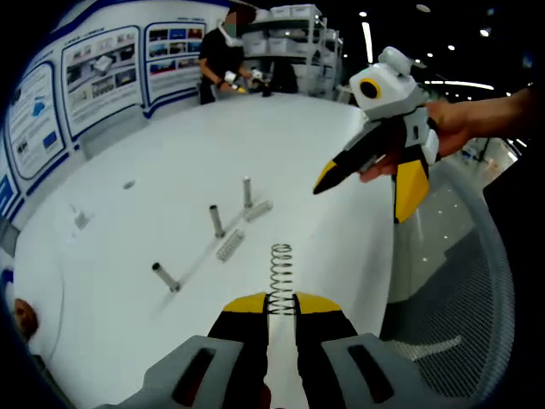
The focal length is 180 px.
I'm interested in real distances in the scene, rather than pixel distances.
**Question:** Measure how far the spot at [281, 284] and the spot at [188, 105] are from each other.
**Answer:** 2593 millimetres

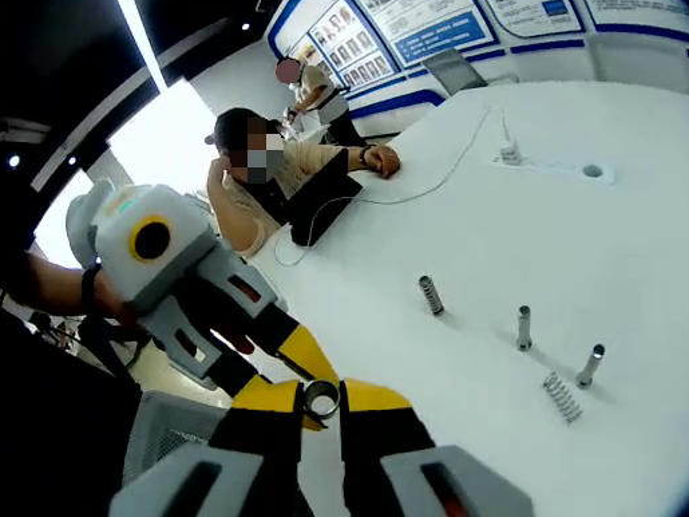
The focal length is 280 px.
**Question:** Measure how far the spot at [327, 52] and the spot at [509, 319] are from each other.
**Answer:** 3818 millimetres

